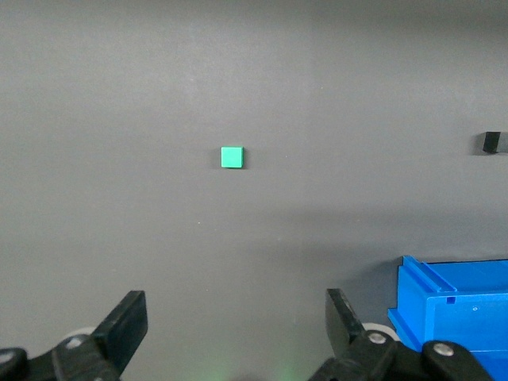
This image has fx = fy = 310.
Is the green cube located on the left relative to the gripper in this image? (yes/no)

Yes.

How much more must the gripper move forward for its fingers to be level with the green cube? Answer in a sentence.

Measured along the approach axis, the fingertips are short of the green cube by 40.1 centimeters.

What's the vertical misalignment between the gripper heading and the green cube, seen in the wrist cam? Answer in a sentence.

The gripper-frame vertical offset from the gripper line to the green cube comes out to 9.7 centimeters up.

